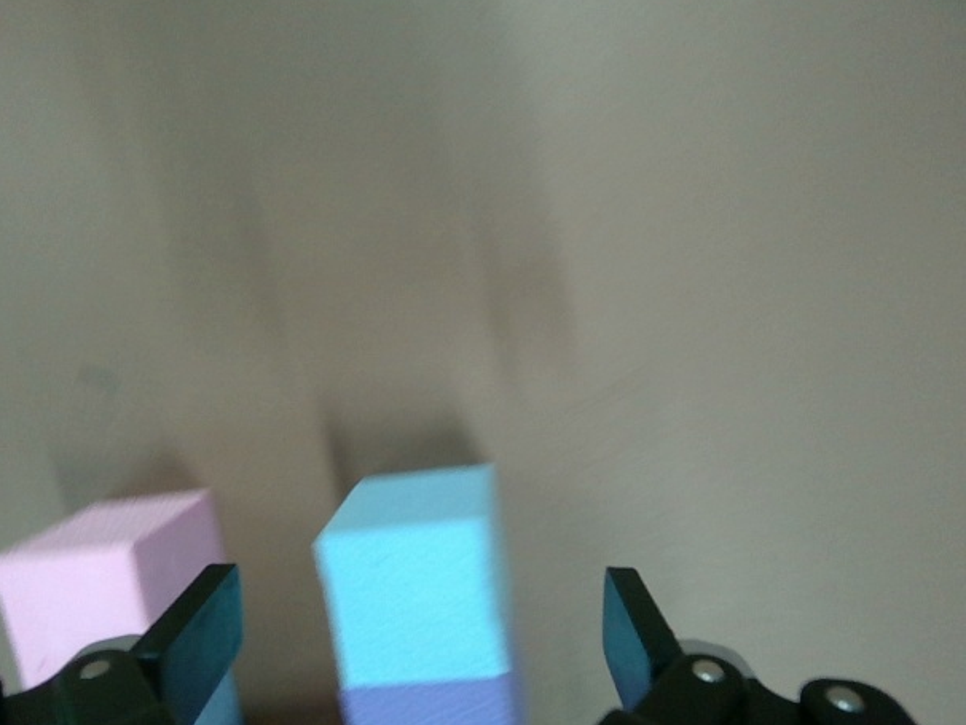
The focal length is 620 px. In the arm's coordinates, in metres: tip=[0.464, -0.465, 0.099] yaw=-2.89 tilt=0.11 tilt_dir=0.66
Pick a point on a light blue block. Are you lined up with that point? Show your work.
Light blue block: at (412, 556)
Spot straight below the gripper: (440, 543)
Gap right in the picture ≈ -0.009 m
Gap up in the picture ≈ -0.005 m
Picture right, in the arm's axes = (cos(yaw), sin(yaw)) = (cos(-2.89), sin(-2.89)) = (-0.969, -0.249)
Picture up, in the arm's axes = (-sin(yaw), cos(yaw)) = (0.249, -0.969)
Move = gap right × picture right + gap up × picture up = -0.009 × (-0.969, -0.249) + (-0.005) × (0.249, -0.969) = (0.007, 0.007) m
New position = tip + move = (0.464, -0.465) + (0.007, 0.007) = (0.471, -0.458) m
Length of the move = √(0.007² + 0.007²) = 0.010 m
Lined up (within 0.02 m)? 0.010 < 0.02, so yes
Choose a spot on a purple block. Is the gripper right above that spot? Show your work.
Purple block: at (464, 711)
Spot straight below the gripper: (440, 543)
Gap right in the picture ≈ 0.006 m
Gap up in the picture ≈ -0.066 m
Picture right, in the arm's axes = (cos(yaw), sin(yaw)) = (cos(-2.89), sin(-2.89)) = (-0.969, -0.249)
Picture up, in the arm's axes = (-sin(yaw), cos(yaw)) = (0.249, -0.969)
Move = gap right × picture right + gap up × picture up = 0.006 × (-0.969, -0.249) + (-0.066) × (0.249, -0.969) = (-0.022, 0.062) m
New position = tip + move = (0.464, -0.465) + (-0.022, 0.062) = (0.442, -0.403) m
Length of the move = √((-0.022)² + 0.062²) = 0.066 m
Lined up (within 0.02 m)? 0.066 ≥ 0.02, so no
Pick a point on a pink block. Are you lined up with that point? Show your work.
Pink block: at (96, 577)
Spot straight below the gripper: (440, 543)
Gap right in the picture ≈ -0.133 m
Gap up in the picture ≈ -0.022 m
Picture right, in the arm's axes = (cos(yaw), sin(yaw)) = (cos(-2.89), sin(-2.89)) = (-0.969, -0.249)
Picture up, in the arm's axes = (-sin(yaw), cos(yaw)) = (0.249, -0.969)
Move = gap right × picture right + gap up × picture up = -0.133 × (-0.969, -0.249) + (-0.022) × (0.249, -0.969) = (0.123, 0.054) m
New position = tip + move = (0.464, -0.465) + (0.123, 0.054) = (0.587, -0.411) m
Length of the move = √(0.123² + 0.054²) = 0.134 m
Lined up (within 0.02 m)? 0.134 ≥ 0.02, so no
